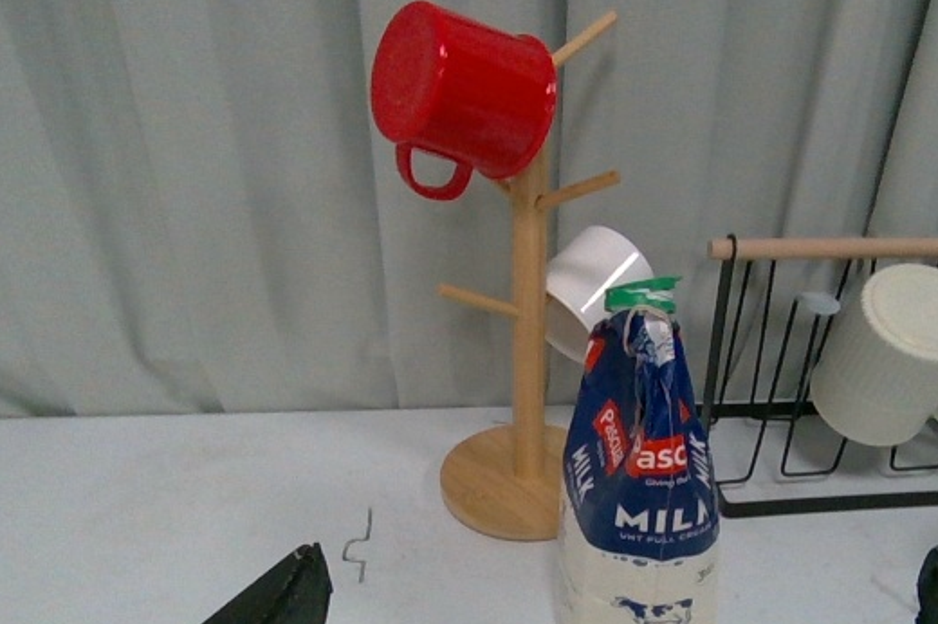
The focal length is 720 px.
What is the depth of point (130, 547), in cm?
46.8
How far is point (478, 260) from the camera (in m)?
0.522
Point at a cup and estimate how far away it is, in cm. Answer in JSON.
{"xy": [908, 336], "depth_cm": 41.3}
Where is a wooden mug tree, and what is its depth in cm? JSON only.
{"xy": [502, 471], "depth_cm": 52.1}
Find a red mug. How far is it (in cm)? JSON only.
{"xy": [462, 91], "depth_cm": 33.0}
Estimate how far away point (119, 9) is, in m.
0.405
